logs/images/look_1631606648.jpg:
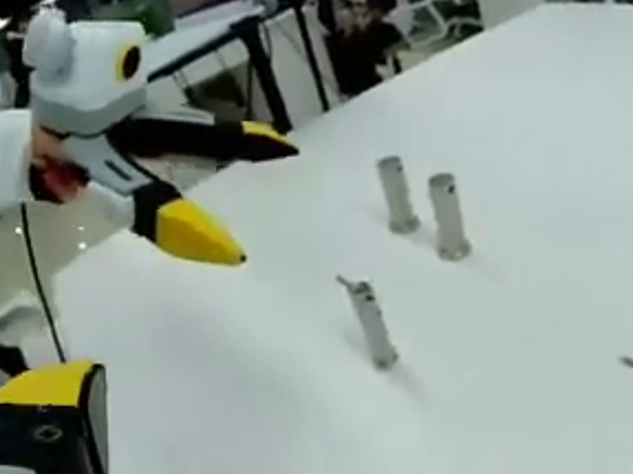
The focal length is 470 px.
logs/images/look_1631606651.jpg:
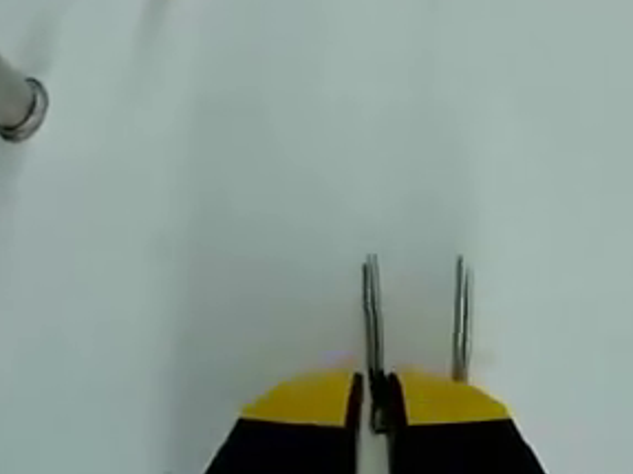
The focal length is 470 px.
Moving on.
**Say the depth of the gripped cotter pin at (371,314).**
About 13.3 cm from the camera.

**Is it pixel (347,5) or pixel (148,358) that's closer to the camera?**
Pixel (148,358) is closest.

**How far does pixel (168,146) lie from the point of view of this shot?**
It's 14.7 cm away.

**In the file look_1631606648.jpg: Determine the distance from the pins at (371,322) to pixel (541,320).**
Roughly 10.8 cm in a straight line.

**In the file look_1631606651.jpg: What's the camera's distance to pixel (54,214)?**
Approximately 14.4 cm.

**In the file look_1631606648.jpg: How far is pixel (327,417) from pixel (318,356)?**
Just about 5.2 cm.

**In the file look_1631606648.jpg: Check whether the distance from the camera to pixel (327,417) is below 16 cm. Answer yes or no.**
No.

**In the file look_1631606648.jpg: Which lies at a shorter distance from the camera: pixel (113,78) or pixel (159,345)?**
Pixel (113,78) is the nearer one.

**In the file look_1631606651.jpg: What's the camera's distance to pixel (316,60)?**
Around 15.2 cm.

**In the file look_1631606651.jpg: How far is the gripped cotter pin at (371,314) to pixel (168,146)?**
It's about 8.3 cm.

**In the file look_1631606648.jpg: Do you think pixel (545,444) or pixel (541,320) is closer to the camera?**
Going with pixel (545,444).

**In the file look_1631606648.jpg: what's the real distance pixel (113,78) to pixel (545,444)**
About 31.6 cm.

